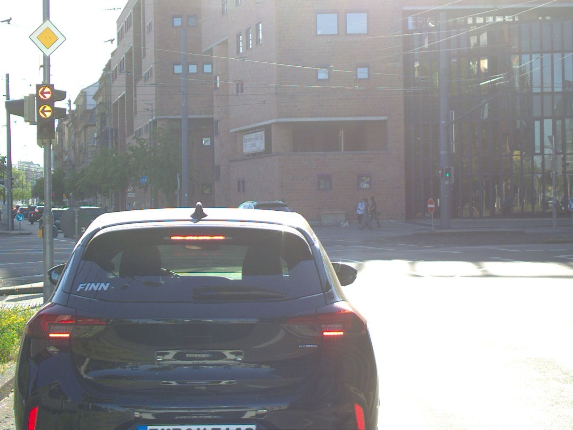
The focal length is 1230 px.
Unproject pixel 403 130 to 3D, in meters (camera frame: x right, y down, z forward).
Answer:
(7.08, -5.05, 74.59)

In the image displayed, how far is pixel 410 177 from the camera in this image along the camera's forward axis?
7463cm

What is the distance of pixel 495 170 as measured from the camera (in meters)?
75.9

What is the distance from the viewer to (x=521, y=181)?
72.4 m

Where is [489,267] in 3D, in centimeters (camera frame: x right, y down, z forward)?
(442, 115, 2692)

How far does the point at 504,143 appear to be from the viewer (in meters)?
79.0

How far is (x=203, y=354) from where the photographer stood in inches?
209

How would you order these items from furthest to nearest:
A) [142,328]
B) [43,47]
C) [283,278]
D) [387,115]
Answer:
[387,115], [43,47], [283,278], [142,328]

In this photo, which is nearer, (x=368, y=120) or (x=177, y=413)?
(x=177, y=413)

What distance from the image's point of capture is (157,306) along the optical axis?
5413mm

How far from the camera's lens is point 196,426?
511 centimetres

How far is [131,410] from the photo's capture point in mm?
5237

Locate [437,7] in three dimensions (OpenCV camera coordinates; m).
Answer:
(9.14, -12.47, 74.46)

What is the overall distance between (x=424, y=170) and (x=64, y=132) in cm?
5836

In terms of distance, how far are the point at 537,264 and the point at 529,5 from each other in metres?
49.0

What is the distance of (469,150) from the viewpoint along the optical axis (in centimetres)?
7339

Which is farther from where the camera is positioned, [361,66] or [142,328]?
[361,66]

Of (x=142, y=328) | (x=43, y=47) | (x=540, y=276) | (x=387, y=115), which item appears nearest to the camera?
(x=142, y=328)

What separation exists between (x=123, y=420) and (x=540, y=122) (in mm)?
68793

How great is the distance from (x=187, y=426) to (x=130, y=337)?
472mm

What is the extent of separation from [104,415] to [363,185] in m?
69.7

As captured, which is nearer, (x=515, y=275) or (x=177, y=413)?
(x=177, y=413)

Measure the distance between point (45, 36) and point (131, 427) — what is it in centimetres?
1354
